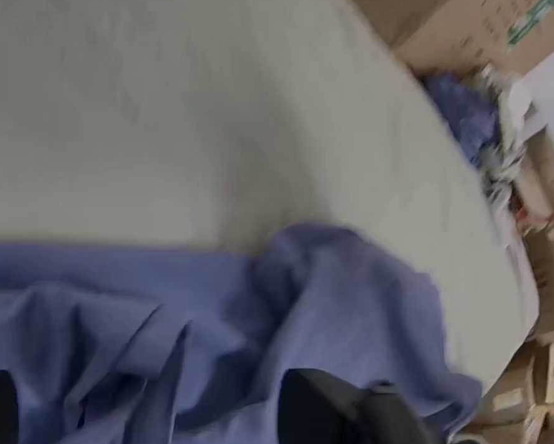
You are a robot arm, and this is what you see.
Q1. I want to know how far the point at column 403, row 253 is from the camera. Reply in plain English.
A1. The point at column 403, row 253 sits about 35.9 cm away.

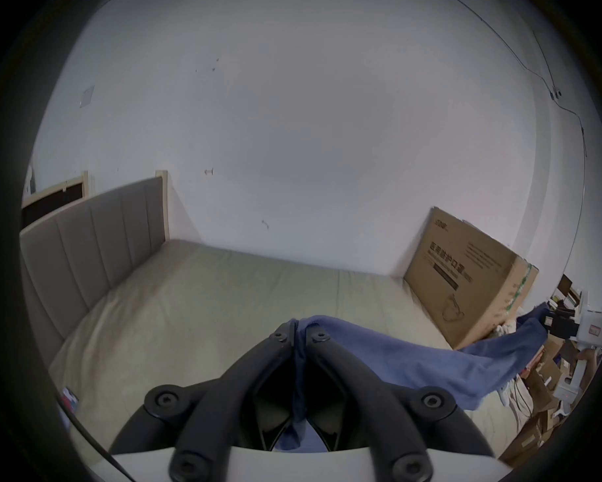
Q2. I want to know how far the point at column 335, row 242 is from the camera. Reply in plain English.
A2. The point at column 335, row 242 sits about 100.7 cm away.

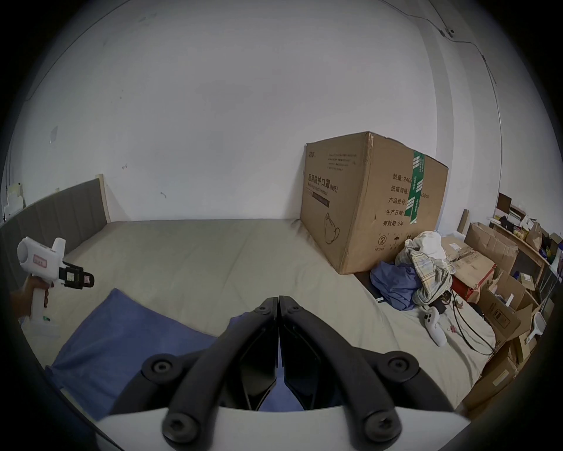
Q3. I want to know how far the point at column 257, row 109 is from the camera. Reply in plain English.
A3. The point at column 257, row 109 sits about 82.9 cm away.

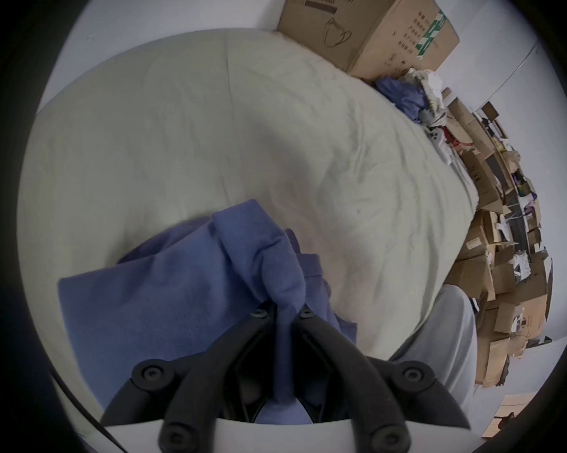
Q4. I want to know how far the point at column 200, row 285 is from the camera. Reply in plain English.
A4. The point at column 200, row 285 sits about 13.2 cm away.

